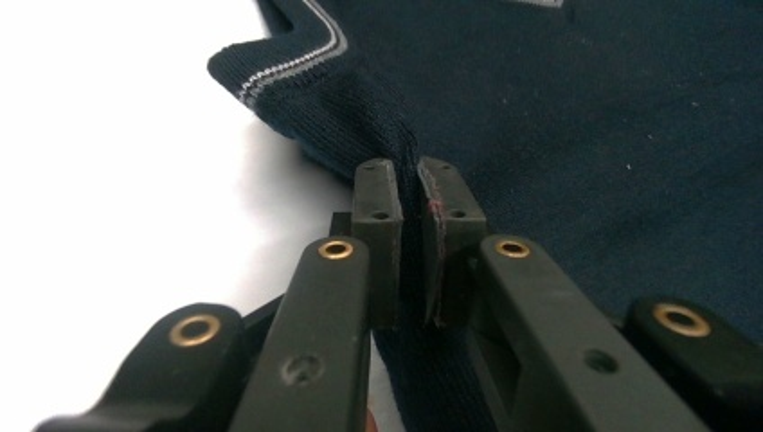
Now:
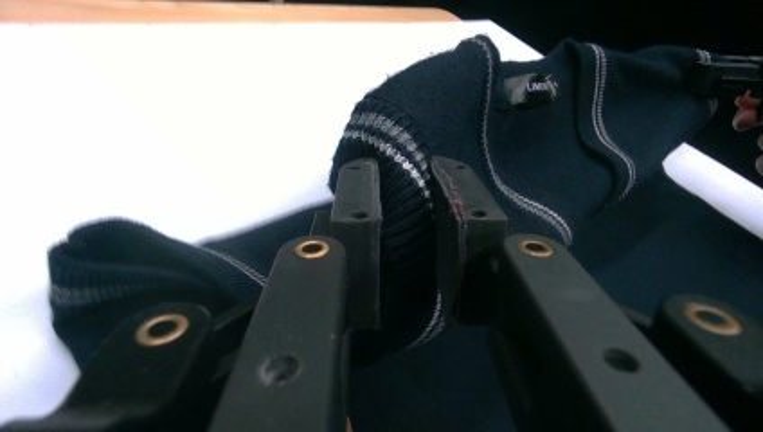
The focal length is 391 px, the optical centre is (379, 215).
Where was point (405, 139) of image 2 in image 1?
moved
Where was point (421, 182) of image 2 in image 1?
moved
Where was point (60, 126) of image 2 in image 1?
[225, 22]
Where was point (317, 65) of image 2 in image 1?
out of view
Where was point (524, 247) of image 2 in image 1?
on the gripper
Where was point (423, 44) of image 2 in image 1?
out of view
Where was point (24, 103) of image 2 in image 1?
[192, 0]
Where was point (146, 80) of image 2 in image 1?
out of view
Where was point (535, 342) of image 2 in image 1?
on the gripper
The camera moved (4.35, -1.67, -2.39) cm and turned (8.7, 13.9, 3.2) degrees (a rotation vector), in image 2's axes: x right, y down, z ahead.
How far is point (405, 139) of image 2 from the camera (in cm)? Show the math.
In image 1: it moved, so can't triangulate
Depth by eye ≈ 12.1 cm
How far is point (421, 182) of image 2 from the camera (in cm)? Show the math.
In image 1: it moved, so can't triangulate
Depth by eye ≈ 11.3 cm
